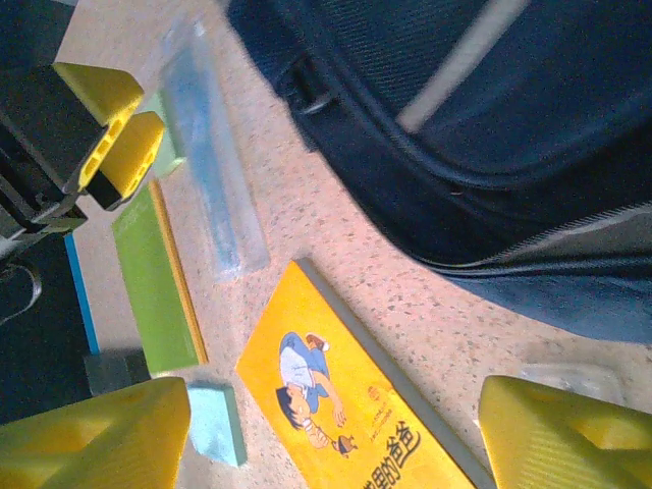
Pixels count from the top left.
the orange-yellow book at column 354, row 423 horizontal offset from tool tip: Right 16 mm
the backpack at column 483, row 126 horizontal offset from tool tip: Right 56 mm
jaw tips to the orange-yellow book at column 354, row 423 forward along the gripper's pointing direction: 121 mm
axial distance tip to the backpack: 84 mm
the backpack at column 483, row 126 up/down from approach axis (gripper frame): Up 48 mm
